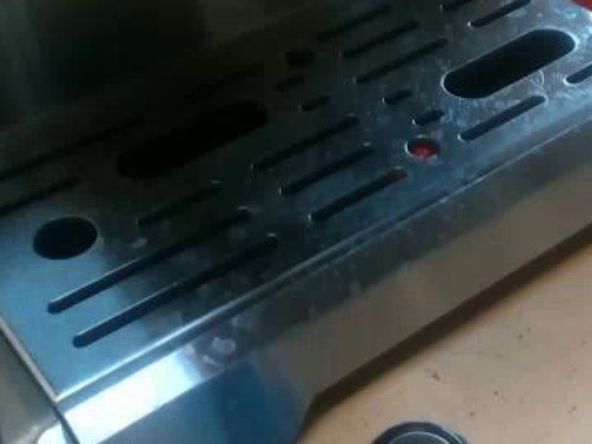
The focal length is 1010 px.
Could you estimate how far the spot at (70,27) is from the camera? 13.0 inches.
When you look at this photo, can you tell me which of the two, the spot at (150,351) or the spot at (577,14), is positioned farther away from the camera that took it? The spot at (577,14).
Range to the spot at (250,175)? 12.5 inches.
Find the real distance, not the image one, between the spot at (150,351) and the spot at (577,14). 8.3 inches.
